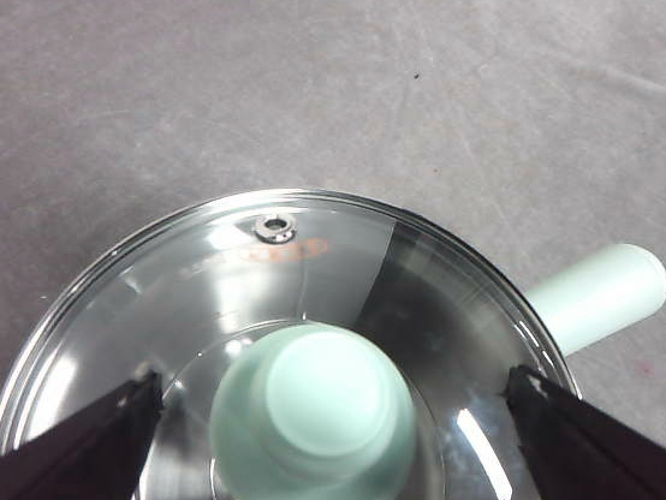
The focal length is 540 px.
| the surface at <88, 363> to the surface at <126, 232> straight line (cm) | 18 |
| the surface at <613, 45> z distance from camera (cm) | 47 |
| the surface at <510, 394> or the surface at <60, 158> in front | surface at <510, 394> |
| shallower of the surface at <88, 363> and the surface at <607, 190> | surface at <88, 363> |
